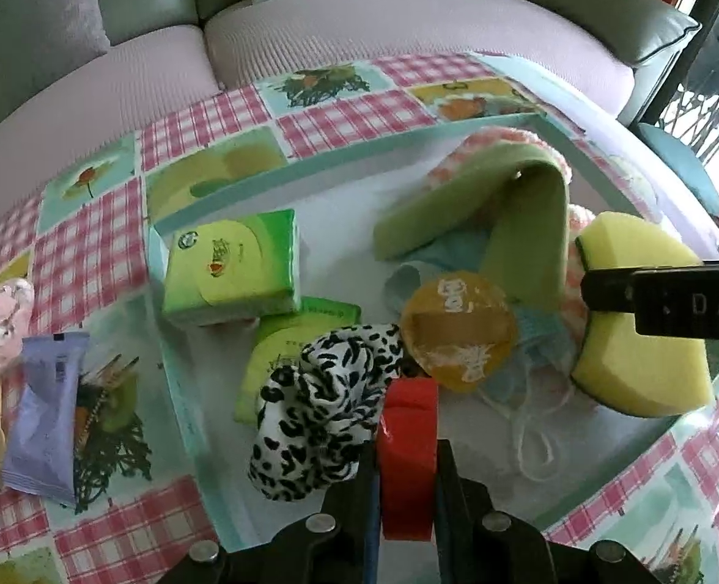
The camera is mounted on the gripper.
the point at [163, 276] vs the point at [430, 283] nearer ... point at [430, 283]
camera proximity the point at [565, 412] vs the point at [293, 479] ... point at [293, 479]
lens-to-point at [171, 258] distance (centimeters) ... 16.4
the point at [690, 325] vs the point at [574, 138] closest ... point at [690, 325]
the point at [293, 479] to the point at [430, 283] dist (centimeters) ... 9.8
